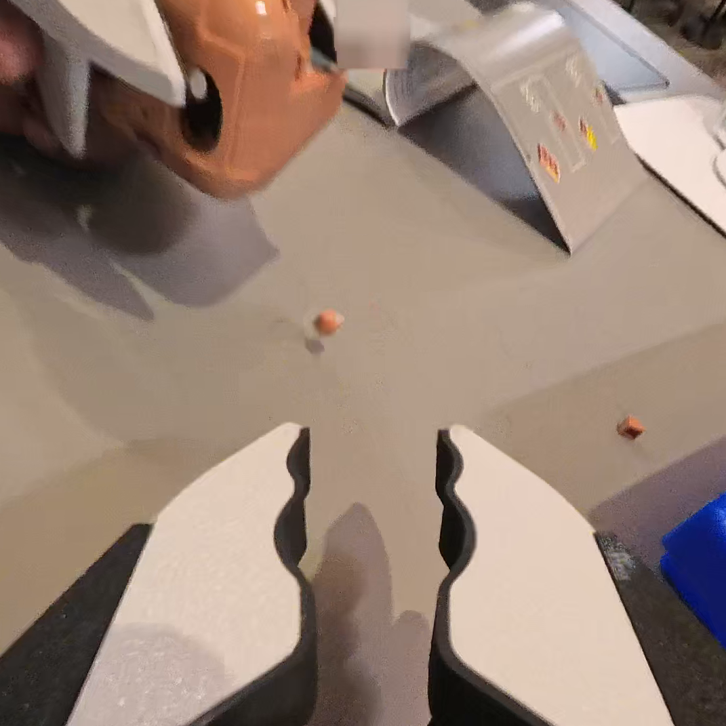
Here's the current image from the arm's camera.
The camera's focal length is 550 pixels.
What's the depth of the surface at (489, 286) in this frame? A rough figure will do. about 11 in
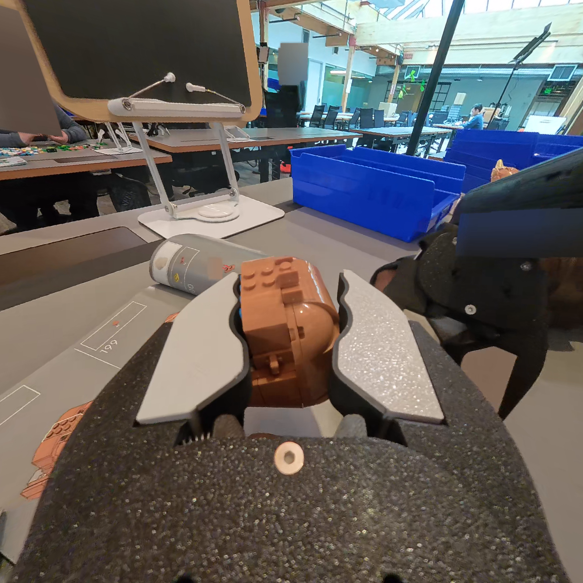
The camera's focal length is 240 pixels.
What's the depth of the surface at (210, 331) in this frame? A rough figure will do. about 3 in
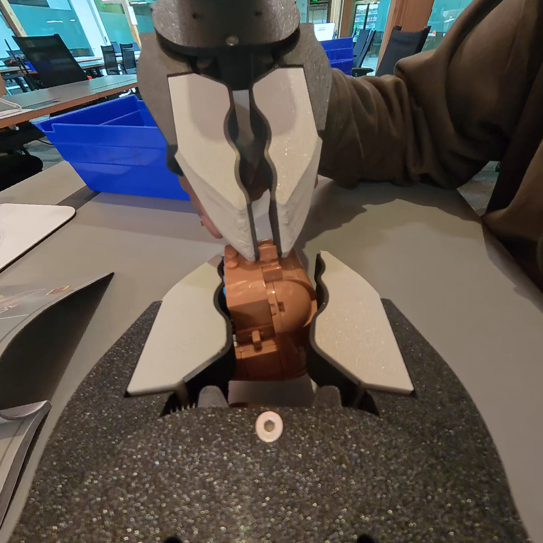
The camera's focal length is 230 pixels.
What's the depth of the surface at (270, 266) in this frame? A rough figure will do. about 4 in
